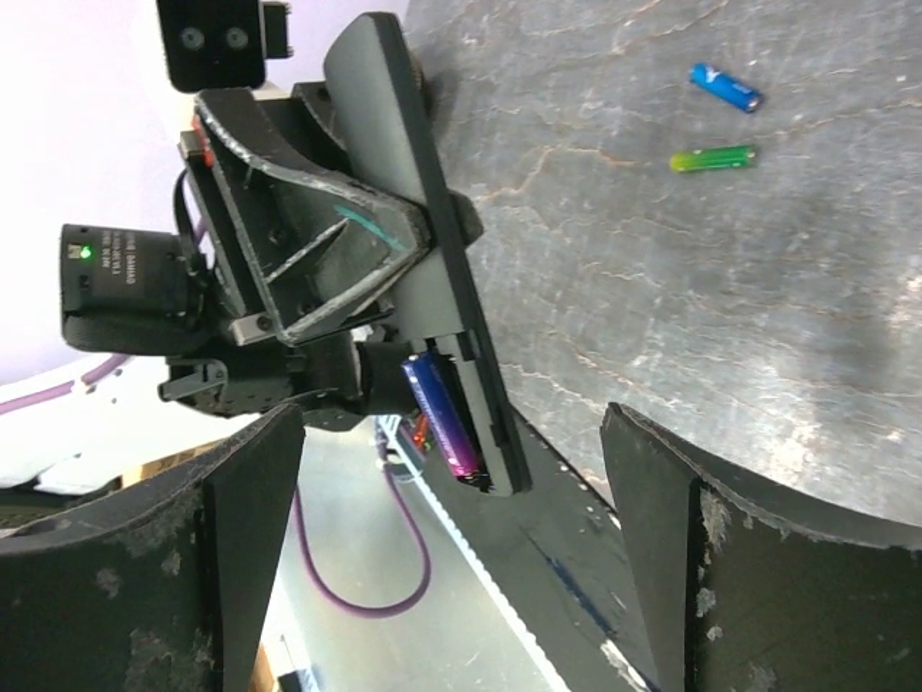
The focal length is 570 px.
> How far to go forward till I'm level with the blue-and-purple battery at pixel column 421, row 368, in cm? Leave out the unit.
3.0
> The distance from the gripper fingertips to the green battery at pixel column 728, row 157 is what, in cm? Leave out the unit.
22.2
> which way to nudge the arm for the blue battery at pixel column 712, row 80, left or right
right
